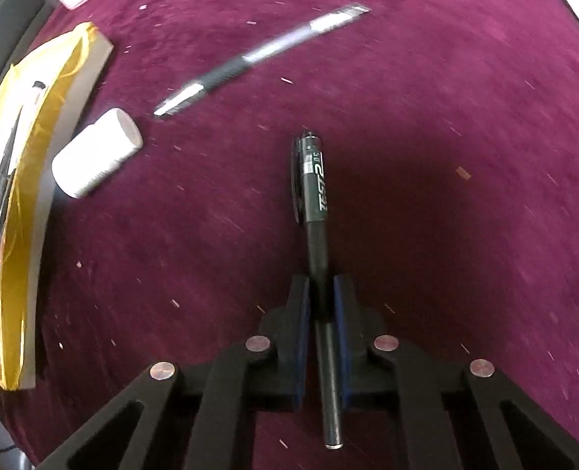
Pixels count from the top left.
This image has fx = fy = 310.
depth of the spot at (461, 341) 11.0 centimetres
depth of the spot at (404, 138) 13.3 centimetres
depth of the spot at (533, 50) 12.0 centimetres
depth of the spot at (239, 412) 5.7 centimetres
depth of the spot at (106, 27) 23.4 centimetres
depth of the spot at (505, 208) 11.4 centimetres
